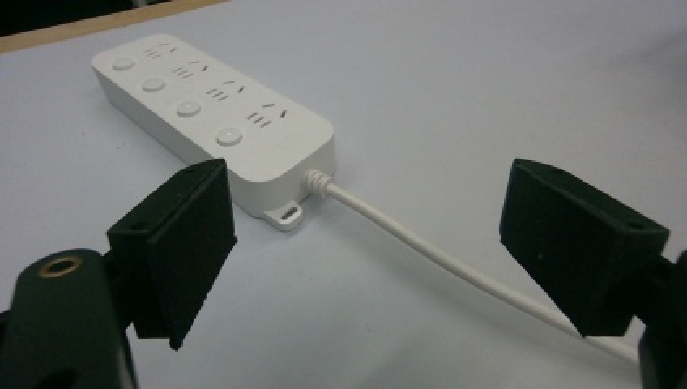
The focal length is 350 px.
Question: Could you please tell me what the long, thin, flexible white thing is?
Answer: A power cable

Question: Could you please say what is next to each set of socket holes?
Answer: There is a round button next to each set of socket holes.

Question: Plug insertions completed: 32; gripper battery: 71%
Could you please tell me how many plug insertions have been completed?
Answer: 32 plug insertions

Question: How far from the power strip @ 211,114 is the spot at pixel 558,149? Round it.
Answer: 24 cm

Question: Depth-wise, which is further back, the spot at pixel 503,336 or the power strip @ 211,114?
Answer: the power strip @ 211,114

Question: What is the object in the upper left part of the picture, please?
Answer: A white power strip

